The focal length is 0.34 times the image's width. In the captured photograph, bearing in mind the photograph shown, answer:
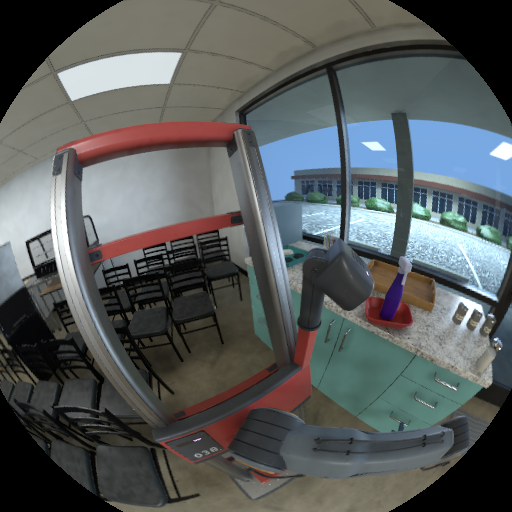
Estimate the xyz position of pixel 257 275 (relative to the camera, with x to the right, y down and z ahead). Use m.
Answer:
(0.003, 0.044, 0.390)

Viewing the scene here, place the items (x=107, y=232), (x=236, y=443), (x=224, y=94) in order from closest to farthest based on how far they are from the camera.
(x=236, y=443)
(x=224, y=94)
(x=107, y=232)

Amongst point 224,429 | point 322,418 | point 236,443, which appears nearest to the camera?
point 236,443

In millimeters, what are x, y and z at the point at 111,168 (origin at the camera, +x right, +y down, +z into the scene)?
(-2457, -1488, 1958)

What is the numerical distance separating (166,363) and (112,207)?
8.575ft

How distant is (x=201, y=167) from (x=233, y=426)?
353.4 cm

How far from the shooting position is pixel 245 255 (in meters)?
2.752

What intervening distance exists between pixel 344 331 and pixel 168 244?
3.149 meters

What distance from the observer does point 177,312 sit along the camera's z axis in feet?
4.418

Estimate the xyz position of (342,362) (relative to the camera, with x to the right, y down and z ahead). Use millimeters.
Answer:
(460, 566, 723)

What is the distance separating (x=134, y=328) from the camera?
3.661 ft

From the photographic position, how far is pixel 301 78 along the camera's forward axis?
3.323 ft

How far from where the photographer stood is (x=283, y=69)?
103.5 centimetres

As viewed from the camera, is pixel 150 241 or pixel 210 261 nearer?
pixel 150 241

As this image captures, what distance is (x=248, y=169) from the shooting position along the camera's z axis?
320mm

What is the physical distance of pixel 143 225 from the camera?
2.618 metres

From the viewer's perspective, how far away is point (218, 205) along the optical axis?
3.126 m

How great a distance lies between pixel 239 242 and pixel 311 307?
255.7 centimetres

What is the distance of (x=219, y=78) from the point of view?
1.200m

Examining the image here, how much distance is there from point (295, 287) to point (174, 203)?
2.837 metres

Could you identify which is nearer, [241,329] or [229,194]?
[241,329]

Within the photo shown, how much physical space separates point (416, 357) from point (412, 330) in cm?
11.6

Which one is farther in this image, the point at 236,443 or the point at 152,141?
the point at 152,141
